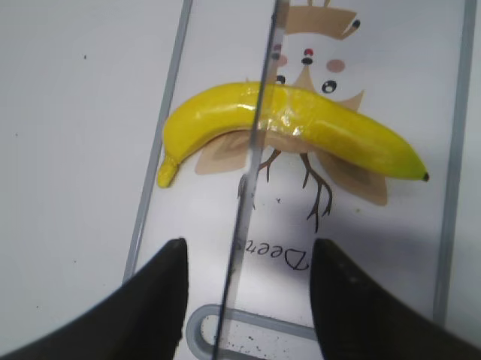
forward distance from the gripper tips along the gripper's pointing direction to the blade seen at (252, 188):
13.3 cm.
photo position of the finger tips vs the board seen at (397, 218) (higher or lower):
Lower.
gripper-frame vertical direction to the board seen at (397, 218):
Down.
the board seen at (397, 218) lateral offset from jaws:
9.7 cm right.
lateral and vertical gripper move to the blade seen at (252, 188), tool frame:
0.4 cm right and 3.0 cm down.
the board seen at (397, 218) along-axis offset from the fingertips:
11.1 cm.
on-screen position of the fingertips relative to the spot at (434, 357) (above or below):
Above.
